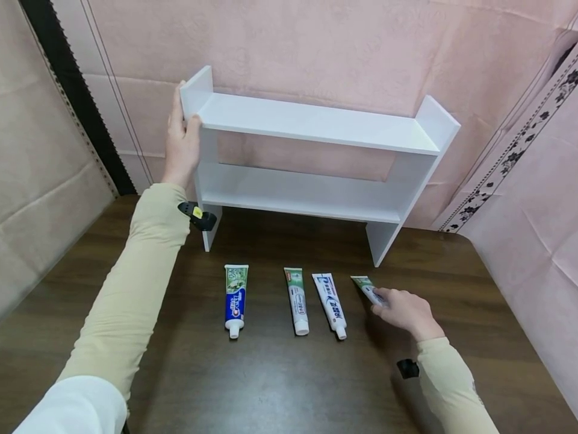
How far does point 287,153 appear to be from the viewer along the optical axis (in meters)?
0.67

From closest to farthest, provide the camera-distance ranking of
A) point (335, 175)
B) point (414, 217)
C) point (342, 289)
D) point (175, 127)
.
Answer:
point (175, 127) < point (342, 289) < point (335, 175) < point (414, 217)

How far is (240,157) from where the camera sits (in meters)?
0.69

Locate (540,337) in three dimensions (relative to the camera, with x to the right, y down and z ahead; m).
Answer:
(0.500, 0.266, 0.551)

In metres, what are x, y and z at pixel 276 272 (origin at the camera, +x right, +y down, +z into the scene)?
(-0.028, 0.138, 0.647)

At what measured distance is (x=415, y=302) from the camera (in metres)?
0.48

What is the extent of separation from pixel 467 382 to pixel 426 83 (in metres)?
0.55

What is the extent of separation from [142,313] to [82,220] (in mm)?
501

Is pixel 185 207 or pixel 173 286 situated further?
pixel 173 286

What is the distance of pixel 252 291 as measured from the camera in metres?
0.60

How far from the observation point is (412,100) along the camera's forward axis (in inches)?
21.62

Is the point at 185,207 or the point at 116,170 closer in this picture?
the point at 185,207

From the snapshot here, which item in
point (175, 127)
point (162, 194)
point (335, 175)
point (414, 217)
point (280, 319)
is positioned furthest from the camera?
point (414, 217)

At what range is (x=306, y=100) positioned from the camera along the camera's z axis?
1.878 ft

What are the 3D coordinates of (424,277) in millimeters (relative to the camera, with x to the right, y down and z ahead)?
(331, 165, 687)

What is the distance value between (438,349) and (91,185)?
820 millimetres

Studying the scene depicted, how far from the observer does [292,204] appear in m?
0.59

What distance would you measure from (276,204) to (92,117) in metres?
0.45

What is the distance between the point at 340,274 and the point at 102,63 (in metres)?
0.67

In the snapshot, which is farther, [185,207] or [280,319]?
[280,319]

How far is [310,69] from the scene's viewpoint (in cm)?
53.2

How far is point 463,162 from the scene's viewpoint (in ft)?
2.20

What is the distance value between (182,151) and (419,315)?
0.46 m
